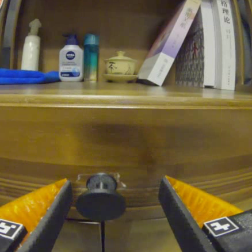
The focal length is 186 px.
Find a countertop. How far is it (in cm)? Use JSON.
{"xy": [99, 94], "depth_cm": 15.6}
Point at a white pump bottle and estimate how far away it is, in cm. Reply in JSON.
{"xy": [32, 46], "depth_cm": 42.0}
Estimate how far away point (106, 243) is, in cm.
16.2
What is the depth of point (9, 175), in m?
0.147
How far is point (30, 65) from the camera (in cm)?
42.4
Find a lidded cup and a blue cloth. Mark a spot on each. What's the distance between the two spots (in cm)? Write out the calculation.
Lidded cup: pixel (120, 66), depth ≈ 41.1 cm
Blue cloth: pixel (19, 77), depth ≈ 34.2 cm
Offset across the image ≈ 21.3 cm
Depth offset = 41.1 - 34.2 = 6.9 cm
Total distance = sqrt(offset across the image^2 + depth offset^2) = sqrt(21.3^2 + 6.9^2) = 22.4 cm
